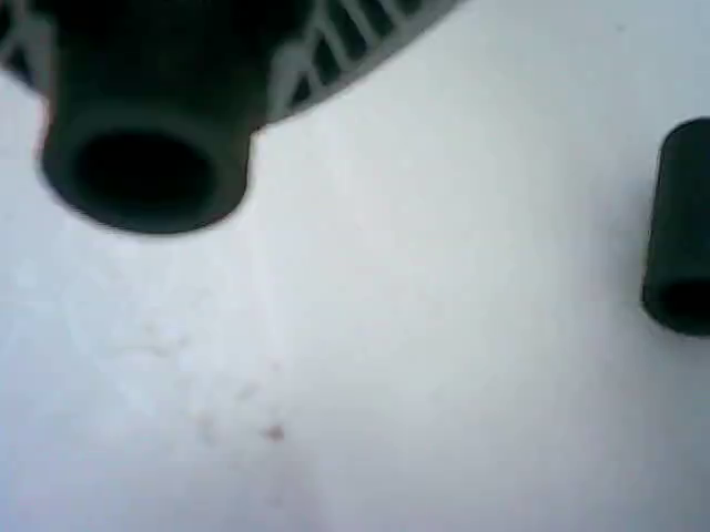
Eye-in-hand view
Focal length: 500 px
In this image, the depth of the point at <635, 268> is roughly 19.1 centimeters.
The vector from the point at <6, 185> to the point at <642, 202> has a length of 23.1 centimeters.
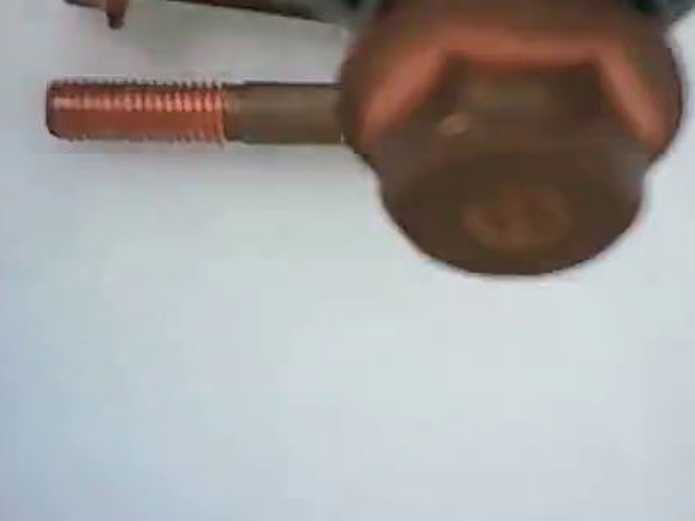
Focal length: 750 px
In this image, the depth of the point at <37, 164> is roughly 26.3 centimeters.
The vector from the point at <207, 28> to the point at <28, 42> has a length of 6.4 centimeters.
